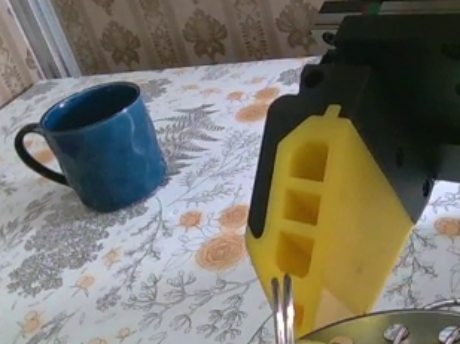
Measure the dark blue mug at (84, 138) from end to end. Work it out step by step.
Real span ~ 11.1 cm
Edges: (69, 97), (112, 210)
Span in the image = sqrt((112 - 69)**2 + (210 - 97)**2) = 121 px
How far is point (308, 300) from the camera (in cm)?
13.8
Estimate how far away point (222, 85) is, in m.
0.689
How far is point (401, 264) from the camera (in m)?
0.375
